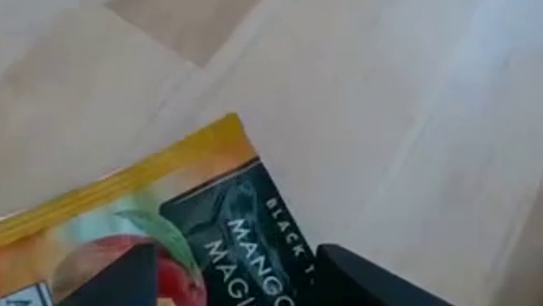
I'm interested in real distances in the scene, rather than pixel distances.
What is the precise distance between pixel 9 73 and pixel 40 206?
32 millimetres

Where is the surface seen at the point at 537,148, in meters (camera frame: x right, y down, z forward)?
(0.059, -0.001, 0.132)

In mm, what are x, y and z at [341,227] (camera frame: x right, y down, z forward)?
(14, 16, 115)

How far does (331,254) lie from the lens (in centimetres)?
10.4

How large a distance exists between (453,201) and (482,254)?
0.48 inches

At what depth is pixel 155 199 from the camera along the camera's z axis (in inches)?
4.28

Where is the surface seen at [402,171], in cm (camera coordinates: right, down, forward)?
(2.8, 0.4, 12.3)

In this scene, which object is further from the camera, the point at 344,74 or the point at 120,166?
the point at 344,74

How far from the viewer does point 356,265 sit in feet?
0.320

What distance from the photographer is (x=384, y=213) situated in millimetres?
118

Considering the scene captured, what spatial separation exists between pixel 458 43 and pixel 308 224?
0.062 meters

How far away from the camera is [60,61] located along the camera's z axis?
0.117 meters

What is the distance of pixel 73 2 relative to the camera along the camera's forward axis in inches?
4.88

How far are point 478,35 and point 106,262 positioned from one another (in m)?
0.105

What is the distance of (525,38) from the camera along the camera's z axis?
14.5cm

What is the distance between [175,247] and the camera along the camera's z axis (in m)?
0.106

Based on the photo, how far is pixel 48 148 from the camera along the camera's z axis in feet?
0.355

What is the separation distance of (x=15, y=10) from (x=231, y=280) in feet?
0.259

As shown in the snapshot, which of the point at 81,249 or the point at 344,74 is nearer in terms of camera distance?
the point at 81,249
